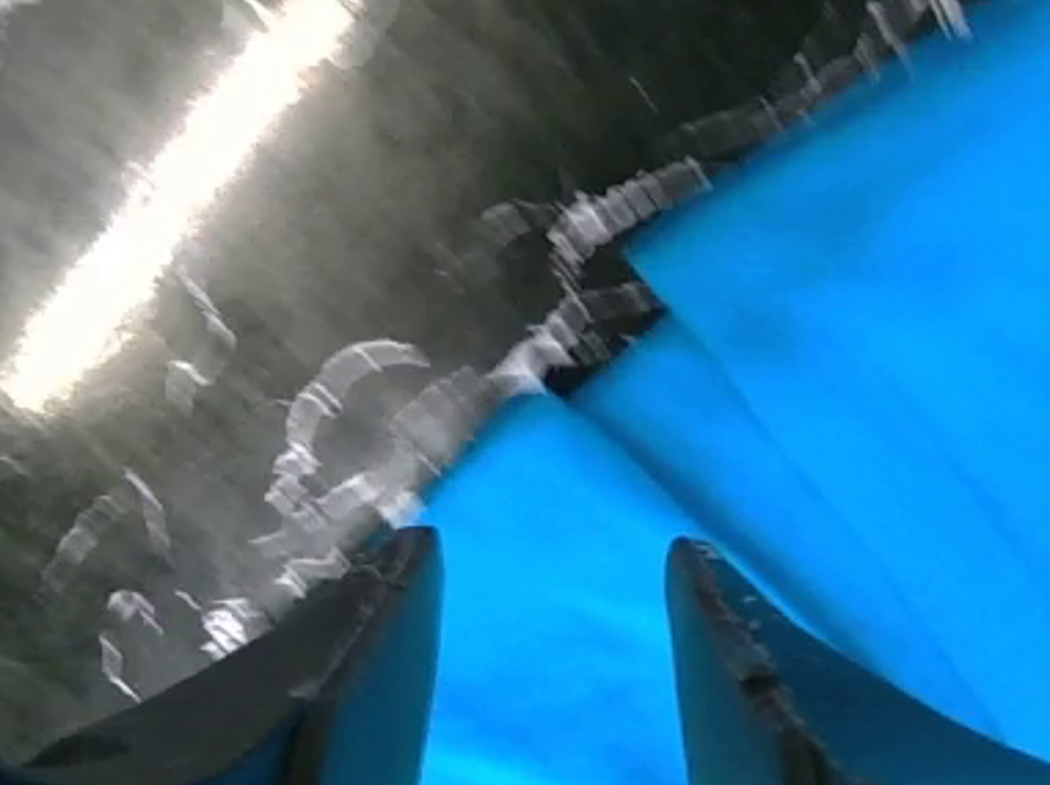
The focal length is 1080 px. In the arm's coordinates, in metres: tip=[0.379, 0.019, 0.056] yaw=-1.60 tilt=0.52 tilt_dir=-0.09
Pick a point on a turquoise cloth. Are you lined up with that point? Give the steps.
Turquoise cloth: at (1043, 375)
Spot straight below the gripper: (547, 456)
Offset right in the image: about 0.086 m
Offset up in the image: about 0.016 m
Image right, in the arm's axes = (cos(yaw), sin(yaw)) = (cos(-1.60), sin(-1.60)) = (-0.029, -1.000)
Image up, in the arm's axes = (-sin(yaw), cos(yaw)) = (1.000, -0.029)
Move = offset right * image right + offset up * image up = 0.086 * (-0.029, -1.000) + 0.016 * (1.000, -0.029) = (0.014, -0.086) m
New position = tip + move = (0.379, 0.019) + (0.014, -0.086) = (0.393, -0.067) m
Length of the move = sqrt(0.014^2 + (-0.086)^2) = 0.087 m
Lined up (within 0.02 m)? 0.087 >= 0.02, so no
